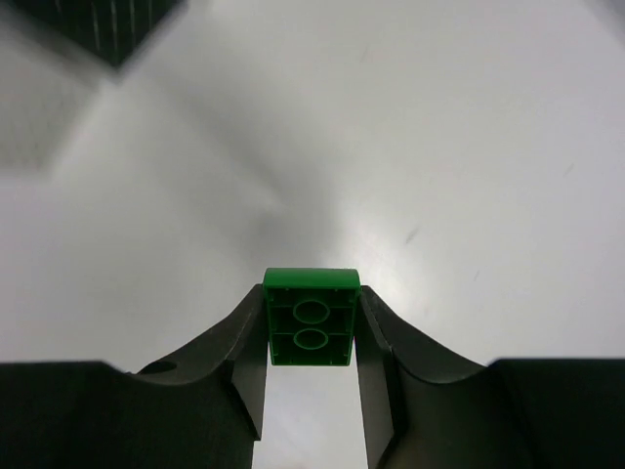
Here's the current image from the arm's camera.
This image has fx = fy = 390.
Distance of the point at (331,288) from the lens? 131mm
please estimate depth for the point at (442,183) 285mm
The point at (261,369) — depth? 119mm
